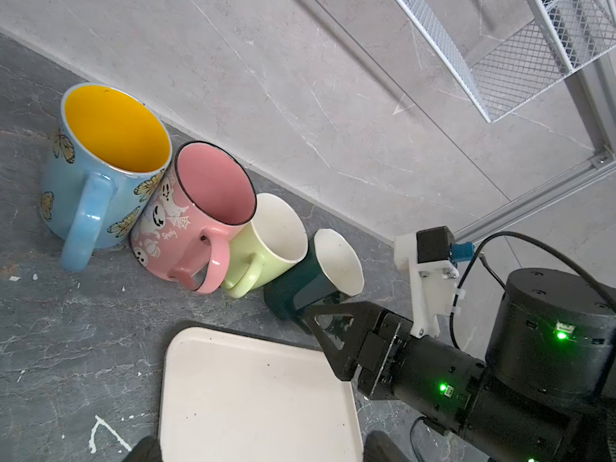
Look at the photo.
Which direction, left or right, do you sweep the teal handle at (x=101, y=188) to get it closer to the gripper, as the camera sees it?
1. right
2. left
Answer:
1
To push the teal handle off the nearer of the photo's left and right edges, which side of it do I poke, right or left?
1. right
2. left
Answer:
1
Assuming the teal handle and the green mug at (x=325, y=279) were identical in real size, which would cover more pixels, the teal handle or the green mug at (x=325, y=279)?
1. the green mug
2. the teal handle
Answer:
2
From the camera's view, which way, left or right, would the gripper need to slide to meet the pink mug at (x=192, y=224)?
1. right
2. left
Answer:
2
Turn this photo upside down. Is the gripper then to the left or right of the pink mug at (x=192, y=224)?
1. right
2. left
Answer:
2
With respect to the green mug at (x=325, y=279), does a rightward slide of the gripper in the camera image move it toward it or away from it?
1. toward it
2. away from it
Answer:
1
